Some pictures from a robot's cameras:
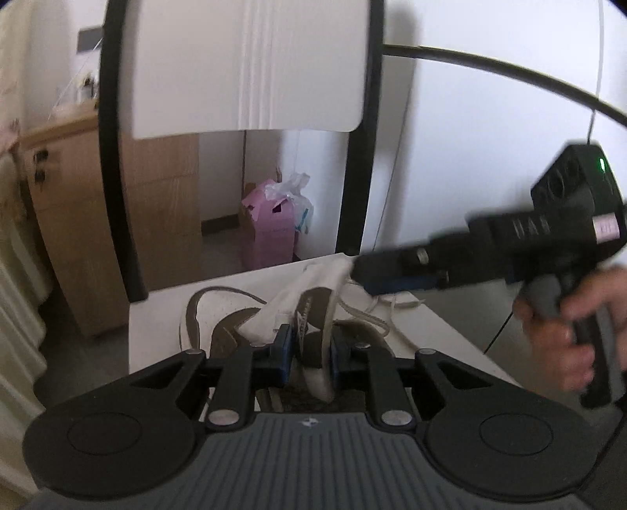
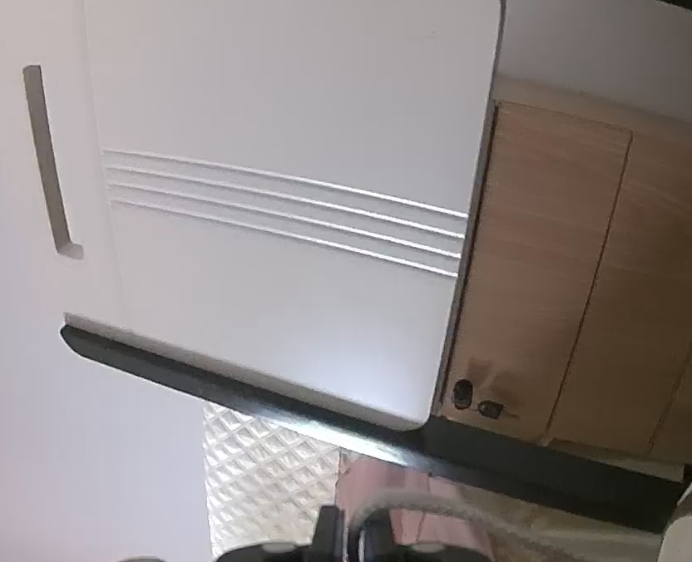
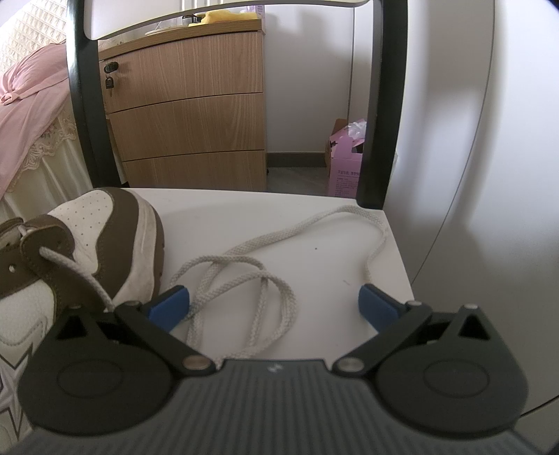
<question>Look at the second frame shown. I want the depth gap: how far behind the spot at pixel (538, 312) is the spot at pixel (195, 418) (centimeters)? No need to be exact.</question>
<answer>76</answer>
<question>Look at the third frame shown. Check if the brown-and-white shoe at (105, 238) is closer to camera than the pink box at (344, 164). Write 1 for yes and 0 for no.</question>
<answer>1</answer>
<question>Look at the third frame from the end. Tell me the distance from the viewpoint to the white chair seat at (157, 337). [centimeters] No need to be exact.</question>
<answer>27</answer>
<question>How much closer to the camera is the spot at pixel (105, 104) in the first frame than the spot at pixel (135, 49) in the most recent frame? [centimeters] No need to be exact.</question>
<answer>22</answer>
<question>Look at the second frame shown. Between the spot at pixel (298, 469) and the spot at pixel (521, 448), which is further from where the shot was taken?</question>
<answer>spot at pixel (298, 469)</answer>
